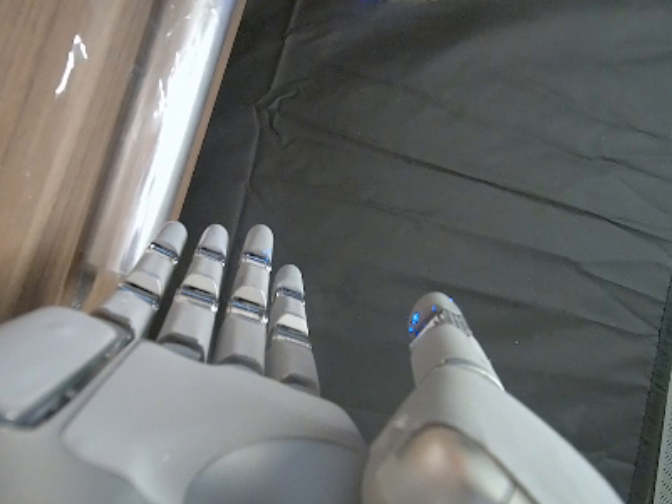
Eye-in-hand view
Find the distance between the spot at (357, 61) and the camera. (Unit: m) 0.654 meters
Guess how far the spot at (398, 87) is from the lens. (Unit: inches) 26.1 inches
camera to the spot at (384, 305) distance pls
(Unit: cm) 60.0 centimeters
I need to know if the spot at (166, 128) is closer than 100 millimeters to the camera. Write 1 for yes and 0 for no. 0
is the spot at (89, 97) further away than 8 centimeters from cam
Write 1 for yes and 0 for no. 1
